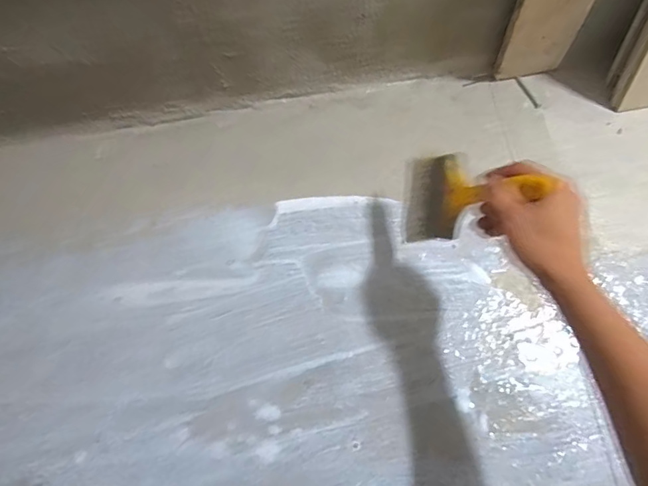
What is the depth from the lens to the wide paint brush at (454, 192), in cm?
46.6
